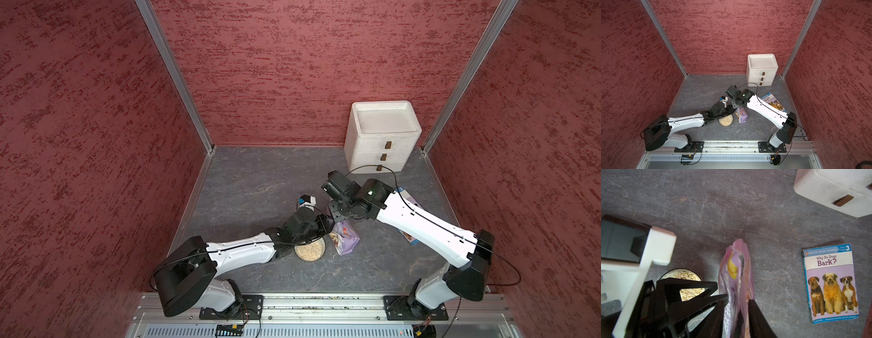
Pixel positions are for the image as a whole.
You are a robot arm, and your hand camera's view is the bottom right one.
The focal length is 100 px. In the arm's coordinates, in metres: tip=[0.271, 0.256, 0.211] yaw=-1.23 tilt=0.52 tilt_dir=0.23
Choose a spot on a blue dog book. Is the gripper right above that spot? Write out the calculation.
Blue dog book: pixel (829, 283)
Going straight down, the gripper lands at: (731, 272)
Gap right in the picture ≈ 0.324 m
Gap up in the picture ≈ -0.032 m
Picture right, in the arm's axes = (cos(yaw), sin(yaw)) = (cos(-1.23), sin(-1.23)) = (0.334, -0.942)
Picture up, in the arm's axes = (-sin(yaw), cos(yaw)) = (0.942, 0.334)
Move = gap right × picture right + gap up × picture up = 0.324 × (0.334, -0.942) + (-0.032) × (0.942, 0.334) = (0.078, -0.316) m
New position = tip + move = (0.271, 0.256) + (0.078, -0.316) = (0.349, -0.060) m
Length of the move = √(0.078² + (-0.316)²) = 0.325 m
Lined up (within 0.02 m)? 0.325 ≥ 0.02, so no
